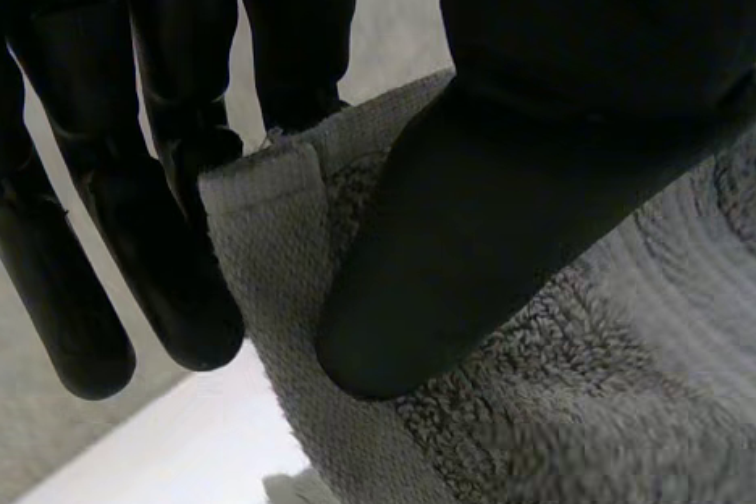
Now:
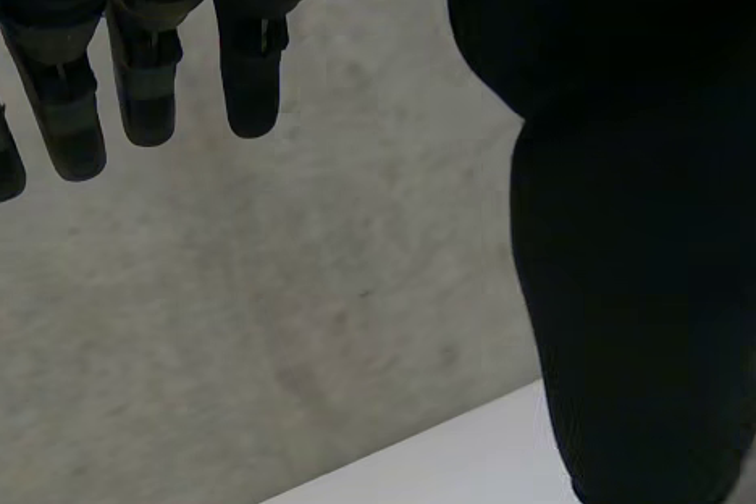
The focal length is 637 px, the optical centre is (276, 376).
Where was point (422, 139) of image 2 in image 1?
out of view
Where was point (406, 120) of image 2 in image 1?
out of view
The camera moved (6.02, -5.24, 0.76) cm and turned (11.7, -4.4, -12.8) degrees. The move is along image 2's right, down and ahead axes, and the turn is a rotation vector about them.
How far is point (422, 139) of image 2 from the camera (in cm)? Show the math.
Same point in image 1: out of view, so can't triangulate
Depth ≈ 71.3 cm
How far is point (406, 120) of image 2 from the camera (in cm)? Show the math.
Same point in image 1: out of view, so can't triangulate
Depth ≈ 70.7 cm
